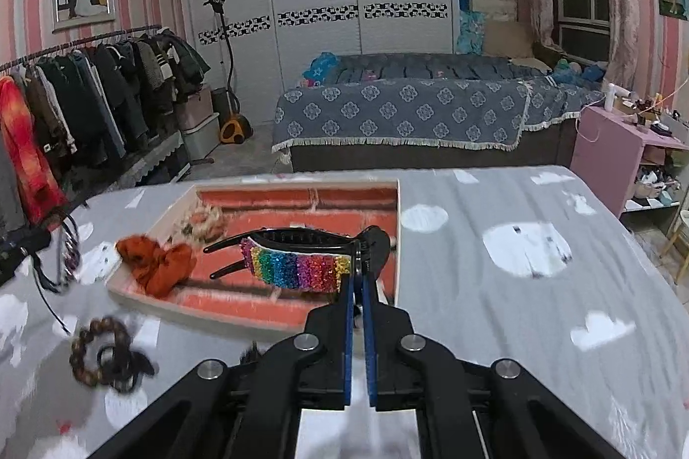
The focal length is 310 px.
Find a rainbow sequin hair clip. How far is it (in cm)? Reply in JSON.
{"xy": [310, 259], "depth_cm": 13.2}
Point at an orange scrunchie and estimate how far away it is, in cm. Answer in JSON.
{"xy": [156, 268], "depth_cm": 29.1}
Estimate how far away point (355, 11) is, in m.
2.76
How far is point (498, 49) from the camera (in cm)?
280.2
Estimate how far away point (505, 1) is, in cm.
259.9
